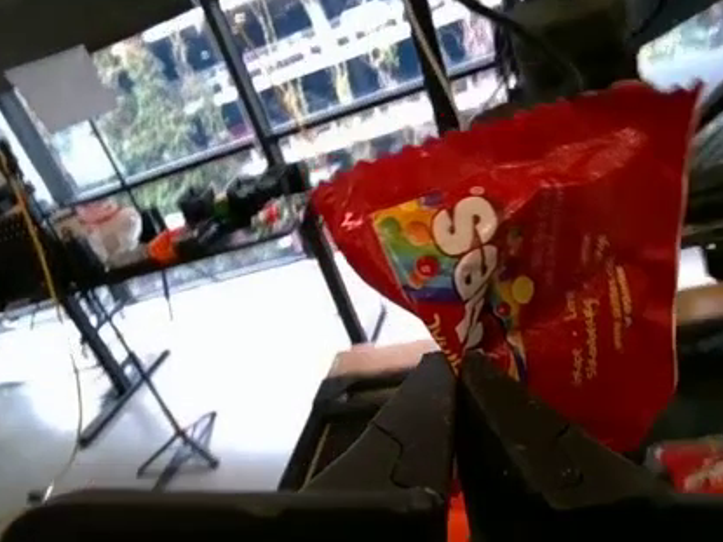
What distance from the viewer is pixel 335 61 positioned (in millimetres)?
3369

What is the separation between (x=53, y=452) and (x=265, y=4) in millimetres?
2630

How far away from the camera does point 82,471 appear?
2491mm

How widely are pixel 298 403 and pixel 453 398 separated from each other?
240.3 cm

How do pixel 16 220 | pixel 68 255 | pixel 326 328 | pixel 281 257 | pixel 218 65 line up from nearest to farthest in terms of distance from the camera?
pixel 16 220 → pixel 68 255 → pixel 326 328 → pixel 218 65 → pixel 281 257

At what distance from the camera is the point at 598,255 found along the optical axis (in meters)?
0.105

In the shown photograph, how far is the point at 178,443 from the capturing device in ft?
8.009

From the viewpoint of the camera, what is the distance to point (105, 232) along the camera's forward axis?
2365mm

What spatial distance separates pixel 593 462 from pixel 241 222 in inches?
87.38

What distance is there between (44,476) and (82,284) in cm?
95.8

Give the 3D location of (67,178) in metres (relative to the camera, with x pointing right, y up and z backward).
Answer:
(-1.932, 0.605, -3.761)

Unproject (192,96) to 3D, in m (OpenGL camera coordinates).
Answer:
(-1.044, 1.077, -3.541)

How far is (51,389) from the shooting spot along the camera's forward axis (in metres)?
3.338

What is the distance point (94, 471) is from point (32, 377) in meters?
1.479

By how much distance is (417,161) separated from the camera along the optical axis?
0.103 m

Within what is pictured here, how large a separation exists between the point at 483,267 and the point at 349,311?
2.420 metres

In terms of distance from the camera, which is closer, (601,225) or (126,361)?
(601,225)

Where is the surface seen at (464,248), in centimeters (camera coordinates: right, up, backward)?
(1.8, 0.4, -10.0)

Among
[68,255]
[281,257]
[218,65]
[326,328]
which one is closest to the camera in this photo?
[68,255]

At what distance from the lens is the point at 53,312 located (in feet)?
12.672

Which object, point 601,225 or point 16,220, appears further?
point 16,220

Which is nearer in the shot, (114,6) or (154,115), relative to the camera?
(114,6)

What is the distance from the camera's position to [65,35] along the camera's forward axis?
10.994ft
